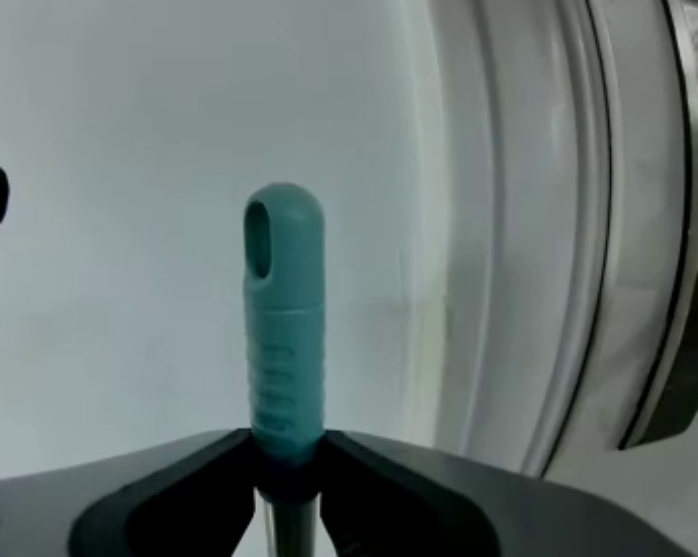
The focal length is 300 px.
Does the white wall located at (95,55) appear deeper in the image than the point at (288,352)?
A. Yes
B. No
A.
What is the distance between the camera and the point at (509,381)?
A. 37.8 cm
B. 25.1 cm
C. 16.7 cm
C.
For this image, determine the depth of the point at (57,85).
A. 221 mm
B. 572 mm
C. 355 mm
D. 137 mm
D.
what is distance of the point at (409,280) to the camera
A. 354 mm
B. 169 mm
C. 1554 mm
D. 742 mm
B.
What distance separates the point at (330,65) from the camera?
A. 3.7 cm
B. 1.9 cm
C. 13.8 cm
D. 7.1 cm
C.
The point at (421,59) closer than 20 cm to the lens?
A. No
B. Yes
B.
